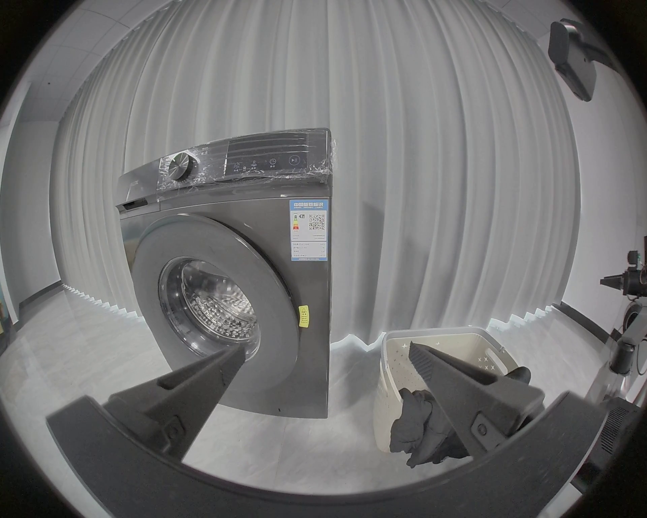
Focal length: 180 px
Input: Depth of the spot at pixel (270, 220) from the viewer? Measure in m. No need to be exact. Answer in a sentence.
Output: The depth of the spot at pixel (270, 220) is 0.30 meters.
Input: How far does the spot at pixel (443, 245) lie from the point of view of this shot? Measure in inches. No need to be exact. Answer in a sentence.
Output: The spot at pixel (443, 245) sits 29 inches from the camera.
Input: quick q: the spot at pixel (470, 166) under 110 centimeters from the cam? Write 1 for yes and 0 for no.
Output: 1
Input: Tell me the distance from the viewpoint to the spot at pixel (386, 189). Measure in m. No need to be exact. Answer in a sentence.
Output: The distance between the lens and the spot at pixel (386, 189) is 0.64 meters.
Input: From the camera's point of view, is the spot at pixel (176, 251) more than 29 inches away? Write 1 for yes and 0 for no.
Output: 0
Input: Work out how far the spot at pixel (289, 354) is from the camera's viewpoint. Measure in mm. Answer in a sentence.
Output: The spot at pixel (289, 354) lies at roughly 333 millimeters from the camera.
